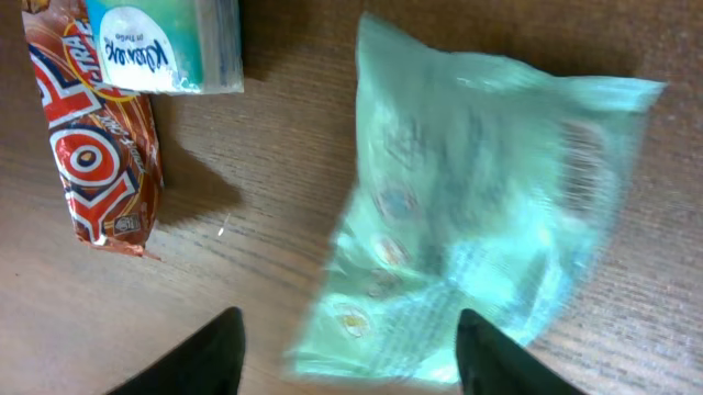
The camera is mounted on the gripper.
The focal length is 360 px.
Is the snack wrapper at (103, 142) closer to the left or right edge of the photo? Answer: Left
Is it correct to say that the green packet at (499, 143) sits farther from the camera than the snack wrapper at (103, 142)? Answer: No
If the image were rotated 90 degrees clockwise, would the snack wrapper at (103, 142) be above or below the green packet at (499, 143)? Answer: Above
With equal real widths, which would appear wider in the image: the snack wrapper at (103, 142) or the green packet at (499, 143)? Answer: The green packet
